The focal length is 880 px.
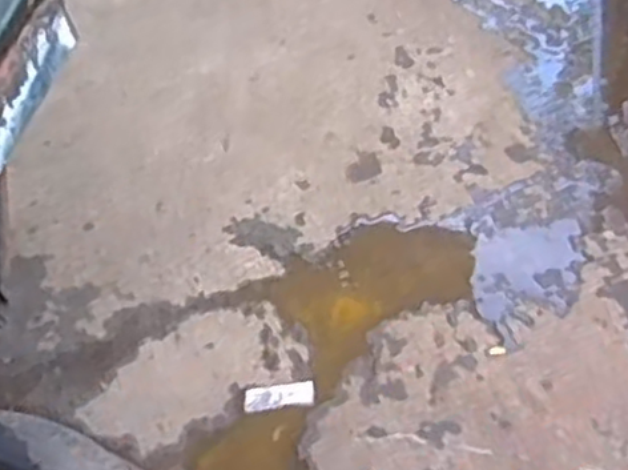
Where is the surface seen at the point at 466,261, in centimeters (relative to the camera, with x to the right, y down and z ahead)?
(22.4, 3.9, 128.2)

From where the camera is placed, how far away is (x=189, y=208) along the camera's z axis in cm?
141.0

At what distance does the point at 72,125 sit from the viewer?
1605 mm

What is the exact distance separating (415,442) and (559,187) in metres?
0.510

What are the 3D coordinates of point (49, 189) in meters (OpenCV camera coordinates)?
(-0.436, -0.075, 1.468)

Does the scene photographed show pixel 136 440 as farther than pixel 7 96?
Yes

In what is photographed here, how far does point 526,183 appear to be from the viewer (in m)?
1.375

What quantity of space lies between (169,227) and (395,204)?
1.167 feet

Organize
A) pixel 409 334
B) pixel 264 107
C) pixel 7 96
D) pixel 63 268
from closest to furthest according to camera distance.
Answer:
pixel 7 96, pixel 409 334, pixel 63 268, pixel 264 107

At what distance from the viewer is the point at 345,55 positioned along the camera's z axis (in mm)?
1660

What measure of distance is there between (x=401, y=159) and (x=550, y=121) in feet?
0.879

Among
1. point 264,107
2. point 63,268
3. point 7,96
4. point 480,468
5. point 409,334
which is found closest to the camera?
point 7,96

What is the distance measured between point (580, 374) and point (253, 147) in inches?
26.49

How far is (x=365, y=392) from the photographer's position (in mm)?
1134

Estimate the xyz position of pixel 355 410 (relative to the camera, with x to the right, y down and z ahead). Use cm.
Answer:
(5.3, 22.4, 111.6)

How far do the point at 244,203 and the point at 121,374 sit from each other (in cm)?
35.7

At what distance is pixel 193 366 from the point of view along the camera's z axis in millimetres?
1179

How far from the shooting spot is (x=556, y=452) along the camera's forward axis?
3.407ft

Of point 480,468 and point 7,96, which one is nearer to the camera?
point 7,96

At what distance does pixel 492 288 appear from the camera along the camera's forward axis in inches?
49.24

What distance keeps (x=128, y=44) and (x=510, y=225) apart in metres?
0.864

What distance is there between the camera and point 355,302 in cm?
123.7
